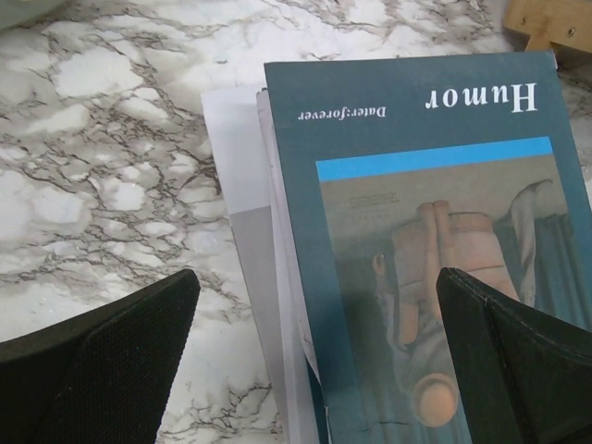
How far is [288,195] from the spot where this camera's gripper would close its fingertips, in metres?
0.06

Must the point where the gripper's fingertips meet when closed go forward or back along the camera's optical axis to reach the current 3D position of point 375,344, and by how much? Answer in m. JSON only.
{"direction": "forward", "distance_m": 0.035}

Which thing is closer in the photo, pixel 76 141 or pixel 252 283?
pixel 252 283

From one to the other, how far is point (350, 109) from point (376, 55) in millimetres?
175

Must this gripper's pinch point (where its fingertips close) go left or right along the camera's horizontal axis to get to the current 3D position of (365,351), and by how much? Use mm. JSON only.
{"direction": "right", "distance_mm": 24}

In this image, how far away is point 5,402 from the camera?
0.217 ft

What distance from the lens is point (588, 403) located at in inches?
2.27

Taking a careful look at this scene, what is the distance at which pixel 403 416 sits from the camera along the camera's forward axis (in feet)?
0.59

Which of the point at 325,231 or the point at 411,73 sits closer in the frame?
the point at 325,231

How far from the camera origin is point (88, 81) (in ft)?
1.03

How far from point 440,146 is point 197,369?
215 millimetres

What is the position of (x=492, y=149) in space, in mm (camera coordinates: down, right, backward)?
(-40, 108, -211)

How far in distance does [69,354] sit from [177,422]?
0.733ft

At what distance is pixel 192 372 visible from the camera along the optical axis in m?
0.28

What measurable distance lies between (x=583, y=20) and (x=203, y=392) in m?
0.37

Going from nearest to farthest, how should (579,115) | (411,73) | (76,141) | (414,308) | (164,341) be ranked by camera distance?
1. (164,341)
2. (414,308)
3. (411,73)
4. (76,141)
5. (579,115)

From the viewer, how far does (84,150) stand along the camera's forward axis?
30.4 cm

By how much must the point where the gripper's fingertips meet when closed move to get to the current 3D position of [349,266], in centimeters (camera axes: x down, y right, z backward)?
(0.1, 1.7, -4.0)

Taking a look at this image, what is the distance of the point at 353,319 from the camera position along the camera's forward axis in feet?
0.61

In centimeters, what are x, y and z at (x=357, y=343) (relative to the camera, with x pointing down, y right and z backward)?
(5.6, 2.9, -18.3)

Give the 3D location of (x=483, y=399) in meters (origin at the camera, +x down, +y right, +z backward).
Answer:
(0.047, 0.050, -0.101)

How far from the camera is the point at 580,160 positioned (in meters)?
0.35

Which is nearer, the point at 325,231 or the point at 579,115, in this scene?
the point at 325,231

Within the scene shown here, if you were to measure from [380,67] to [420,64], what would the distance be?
24 mm

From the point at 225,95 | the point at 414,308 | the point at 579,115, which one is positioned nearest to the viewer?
the point at 414,308

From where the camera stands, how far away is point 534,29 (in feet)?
1.05

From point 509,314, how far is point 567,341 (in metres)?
0.02
